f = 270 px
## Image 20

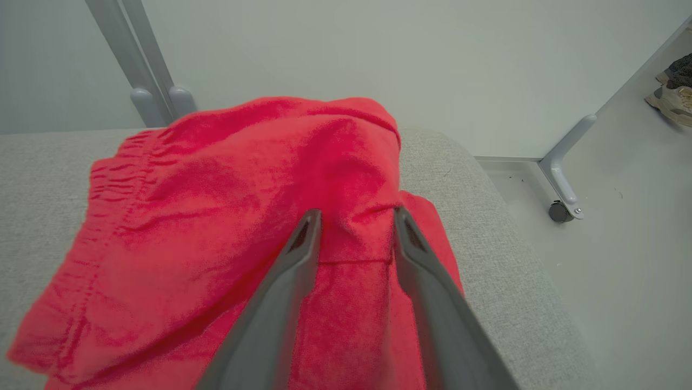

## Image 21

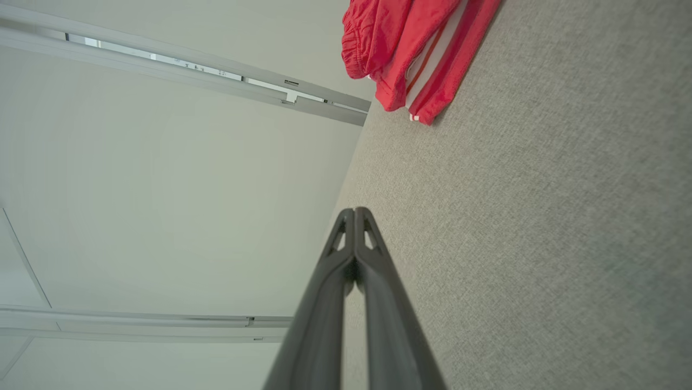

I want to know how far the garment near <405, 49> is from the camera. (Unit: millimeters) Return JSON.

{"value_mm": 214}

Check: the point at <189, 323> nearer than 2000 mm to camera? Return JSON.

{"value": true}

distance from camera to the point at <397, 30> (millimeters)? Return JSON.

{"value_mm": 220}

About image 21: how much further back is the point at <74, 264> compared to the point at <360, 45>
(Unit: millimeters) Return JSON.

{"value_mm": 630}

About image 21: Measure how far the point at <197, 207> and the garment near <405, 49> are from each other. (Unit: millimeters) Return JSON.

{"value_mm": 822}

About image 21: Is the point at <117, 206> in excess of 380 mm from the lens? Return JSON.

{"value": true}

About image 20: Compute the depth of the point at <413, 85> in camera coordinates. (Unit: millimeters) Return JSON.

{"value_mm": 561}

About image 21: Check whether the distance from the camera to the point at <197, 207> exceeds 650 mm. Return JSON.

{"value": true}

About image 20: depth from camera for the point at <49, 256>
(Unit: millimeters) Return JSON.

{"value_mm": 175}

